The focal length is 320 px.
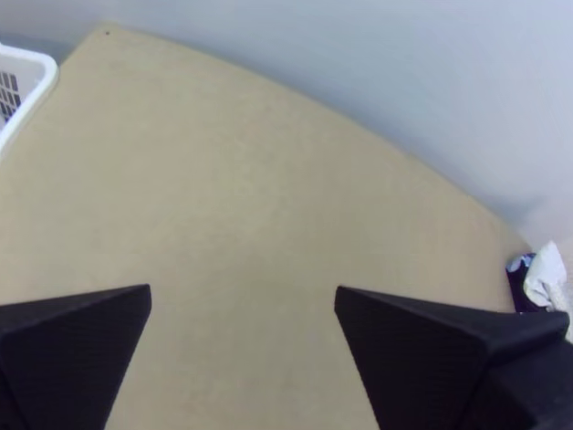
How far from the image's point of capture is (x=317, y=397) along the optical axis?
0.316 meters

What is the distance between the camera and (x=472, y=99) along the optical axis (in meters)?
0.471

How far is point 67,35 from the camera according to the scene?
0.387 m

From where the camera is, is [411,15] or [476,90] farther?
[476,90]

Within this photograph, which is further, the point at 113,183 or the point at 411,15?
the point at 411,15

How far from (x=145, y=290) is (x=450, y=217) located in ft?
1.955

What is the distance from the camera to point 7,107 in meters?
0.360

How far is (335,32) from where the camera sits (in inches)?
16.08

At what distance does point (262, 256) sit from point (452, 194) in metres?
0.461

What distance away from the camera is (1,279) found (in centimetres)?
20.8

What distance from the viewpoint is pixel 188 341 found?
28.0 cm

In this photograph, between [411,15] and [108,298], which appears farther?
[411,15]

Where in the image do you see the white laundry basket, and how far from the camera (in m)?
[38, 61], 0.294 m

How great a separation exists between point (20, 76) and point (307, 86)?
46.8 cm

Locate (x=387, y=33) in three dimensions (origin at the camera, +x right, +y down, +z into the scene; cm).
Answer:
(15.9, -26.6, 39.7)

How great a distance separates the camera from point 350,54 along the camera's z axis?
0.440 meters

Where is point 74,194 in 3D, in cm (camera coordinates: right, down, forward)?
(-22.2, -2.2, 27.7)

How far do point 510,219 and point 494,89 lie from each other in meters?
0.521
